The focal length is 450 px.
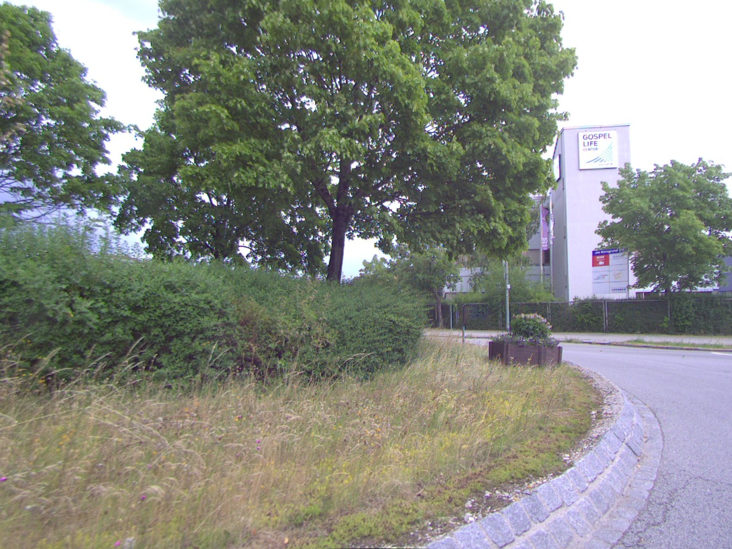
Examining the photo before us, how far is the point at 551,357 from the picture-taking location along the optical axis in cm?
860

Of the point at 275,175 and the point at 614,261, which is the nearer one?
the point at 275,175

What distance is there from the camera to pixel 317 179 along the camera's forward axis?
8.77 m

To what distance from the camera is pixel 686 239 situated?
20.2 metres

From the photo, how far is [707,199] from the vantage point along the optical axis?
71.9 feet

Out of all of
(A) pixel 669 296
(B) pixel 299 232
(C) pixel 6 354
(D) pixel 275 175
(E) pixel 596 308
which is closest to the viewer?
(C) pixel 6 354

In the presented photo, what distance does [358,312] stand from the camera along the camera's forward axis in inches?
260

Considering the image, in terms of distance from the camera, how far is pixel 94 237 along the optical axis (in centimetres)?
500

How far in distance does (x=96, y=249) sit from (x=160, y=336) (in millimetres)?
1149

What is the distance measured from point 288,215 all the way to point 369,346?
8.22 m

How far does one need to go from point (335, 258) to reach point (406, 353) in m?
3.07

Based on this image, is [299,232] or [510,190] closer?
[510,190]

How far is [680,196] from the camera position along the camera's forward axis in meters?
21.4

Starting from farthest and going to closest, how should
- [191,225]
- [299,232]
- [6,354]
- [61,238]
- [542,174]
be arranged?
[299,232] → [191,225] → [542,174] → [61,238] → [6,354]

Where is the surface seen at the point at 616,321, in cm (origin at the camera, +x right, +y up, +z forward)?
(1338, -243, 2350)

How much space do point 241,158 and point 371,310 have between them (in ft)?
10.0

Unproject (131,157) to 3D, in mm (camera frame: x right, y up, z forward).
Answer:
(-6636, 3174, 13036)

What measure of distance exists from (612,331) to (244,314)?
67.2 feet

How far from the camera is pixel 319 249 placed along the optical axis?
14884mm

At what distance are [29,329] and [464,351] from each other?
6491 millimetres

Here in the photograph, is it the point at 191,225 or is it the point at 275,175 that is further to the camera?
the point at 191,225

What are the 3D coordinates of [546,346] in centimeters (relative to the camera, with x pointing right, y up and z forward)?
(347, -133, 853)

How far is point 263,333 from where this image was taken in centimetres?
585
